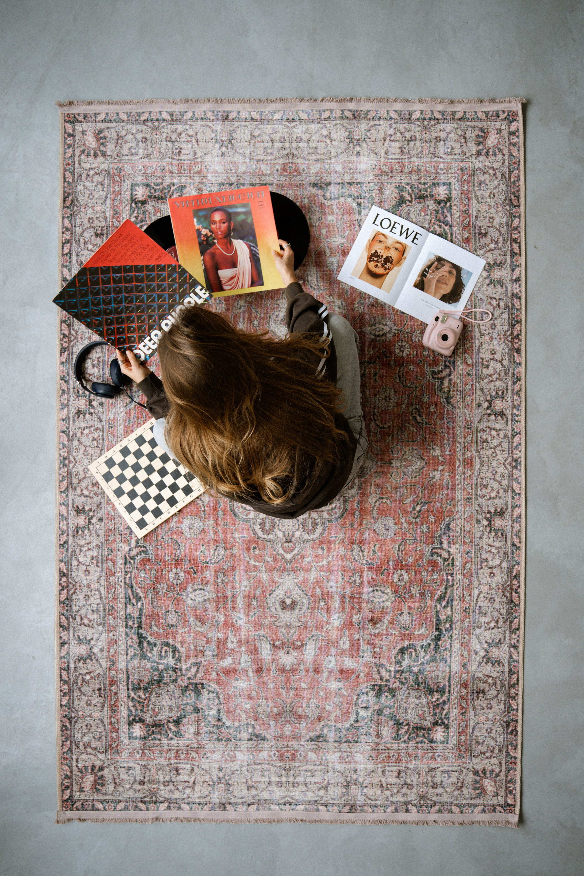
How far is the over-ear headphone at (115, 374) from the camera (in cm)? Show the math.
Opposite edges: (103, 341), (143, 407)
Real size across the view ~ 25.3 cm
Size in the image = sqrt((143 - 103)**2 + (407 - 341)**2) = 77 px
Focal length ~ 680 px
Depth = focal length * real size / size in the image = 680 * 25.3 / 77 = 223.4 cm
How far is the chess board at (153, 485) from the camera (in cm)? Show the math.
Opposite edges: (118, 442), (171, 516)
Real size across the view ~ 29.7 cm
Size in the image = sqrt((171 - 118)**2 + (516 - 442)**2) = 91 px
Depth = focal length * real size / size in the image = 680 * 29.7 / 91 = 221.9 cm
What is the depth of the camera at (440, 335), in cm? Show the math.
Opposite edges: (459, 311), (442, 354)
Real size across the view ~ 14.8 cm
Size in the image = sqrt((459 - 442)**2 + (354 - 311)**2) = 46 px
Depth = focal length * real size / size in the image = 680 * 14.8 / 46 = 218.8 cm
